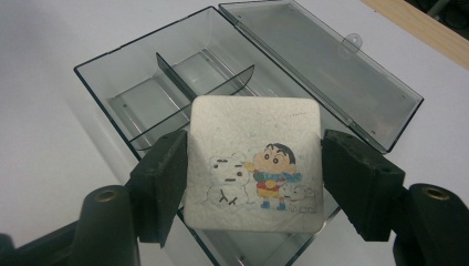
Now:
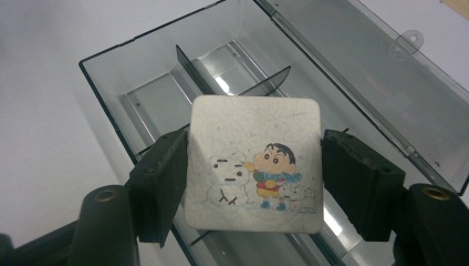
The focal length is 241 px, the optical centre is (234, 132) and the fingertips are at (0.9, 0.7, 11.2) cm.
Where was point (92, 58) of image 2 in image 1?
[84, 64]
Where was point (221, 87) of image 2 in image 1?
[199, 87]
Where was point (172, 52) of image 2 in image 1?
[152, 59]
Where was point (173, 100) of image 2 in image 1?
[156, 101]
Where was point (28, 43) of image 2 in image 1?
[18, 58]
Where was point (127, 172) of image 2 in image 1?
[126, 171]
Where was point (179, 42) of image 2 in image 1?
[159, 50]
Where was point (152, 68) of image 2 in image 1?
[136, 73]
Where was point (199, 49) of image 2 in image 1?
[176, 56]
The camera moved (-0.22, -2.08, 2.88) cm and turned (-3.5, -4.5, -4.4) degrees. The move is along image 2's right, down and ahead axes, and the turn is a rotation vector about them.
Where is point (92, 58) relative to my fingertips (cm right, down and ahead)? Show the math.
Same point in image 1: (84, 64)
Lens distortion: small
With the camera's turn undone = (84, 64) rotated by (3.5, 4.5, 4.4) degrees = (112, 41)
Disparity in x = 112 - 92 = 20 px
Pixels from centre = 112 - 234 = -122 px
Depth = (focal length * move right - pixels from centre * move ahead) / disparity = (241 * (-0.22) - (-122) * 2.88) / 20 = (-53.02 - (-351.36)) / 20 = 298.34 / 20 = 14.9 cm
Right of the camera = (x - centre x) * depth / focal length = (92 - 234) * 14.9 / 241 = -8.8 cm
Down from the camera = (y - centre y) * depth / focal length = (58 - 132) * 14.9 / 241 = -4.6 cm
From the fingertips = (right, down, depth) - fingertips = (-8.8, -4.6, 14.9) - (0.9, 0.7, 11.2) = (-9.7, -5.3, 3.7) cm
Between the fingers? no
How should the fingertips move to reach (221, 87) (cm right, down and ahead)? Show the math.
Same point in image 1: (199, 87)
Lens distortion: small
With the camera's turn undone = (199, 87) rotated by (3.5, 4.5, 4.4) degrees = (222, 70)
Disparity in y = 70 - 87 = -17 px
Pixels from centre = 70 - 132 = -62 px
Depth = (focal length * move down - pixels from centre * move ahead) / disparity = (241 * (-2.08) - (-62) * 2.88) / (-17) = (-501.28 - (-178.56)) / (-17) = -322.72 / (-17) = 19.0 cm
Right of the camera = (x - centre x) * depth / focal length = (221 - 234) * 19.0 / 241 = -1.0 cm
Down from the camera = (y - centre y) * depth / focal length = (87 - 132) * 19.0 / 241 = -3.5 cm
From the fingertips = (right, down, depth) - fingertips = (-1.0, -3.5, 19.0) - (0.9, 0.7, 11.2) = (-1.9, -4.2, 7.8) cm
Between the fingers? no
